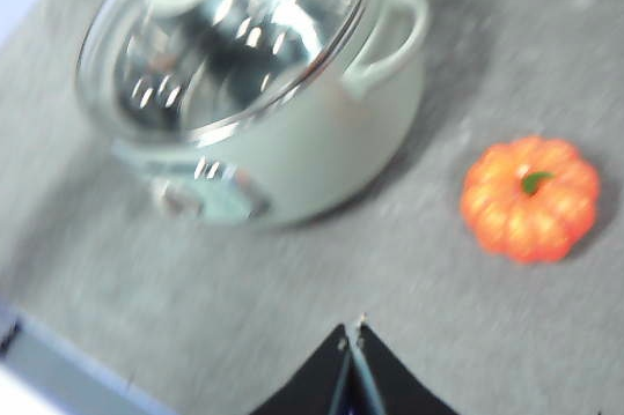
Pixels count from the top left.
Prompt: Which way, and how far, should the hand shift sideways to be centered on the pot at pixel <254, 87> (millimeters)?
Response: 92 millimeters left, more or less.

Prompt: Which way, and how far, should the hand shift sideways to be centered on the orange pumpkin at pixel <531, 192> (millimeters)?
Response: 110 millimeters right, more or less.

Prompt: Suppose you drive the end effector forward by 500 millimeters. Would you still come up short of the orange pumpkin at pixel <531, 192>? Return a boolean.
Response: False

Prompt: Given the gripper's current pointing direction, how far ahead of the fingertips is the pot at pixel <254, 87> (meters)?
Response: About 0.401 meters.

